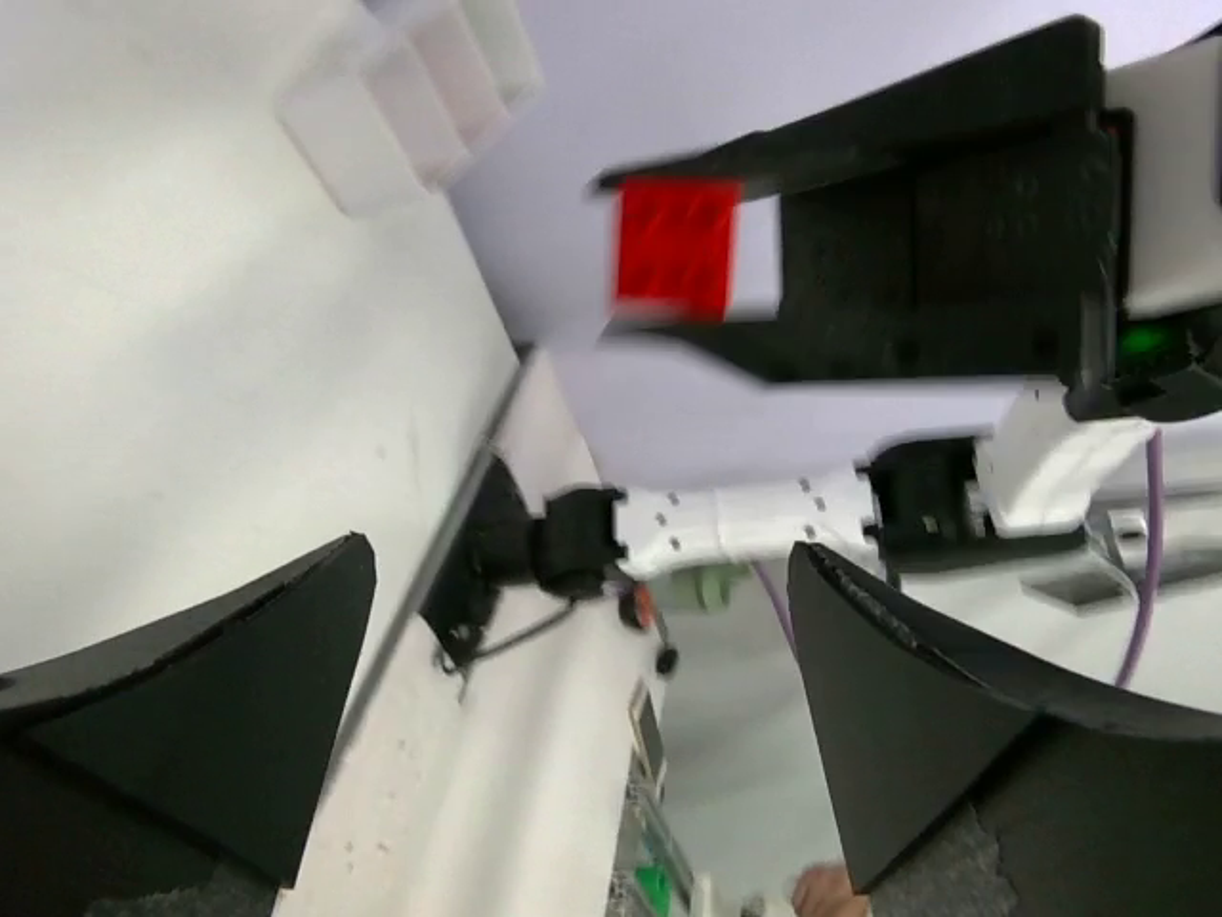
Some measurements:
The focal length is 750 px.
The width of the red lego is 0.031 m.
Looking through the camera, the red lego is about 0.198 m away.
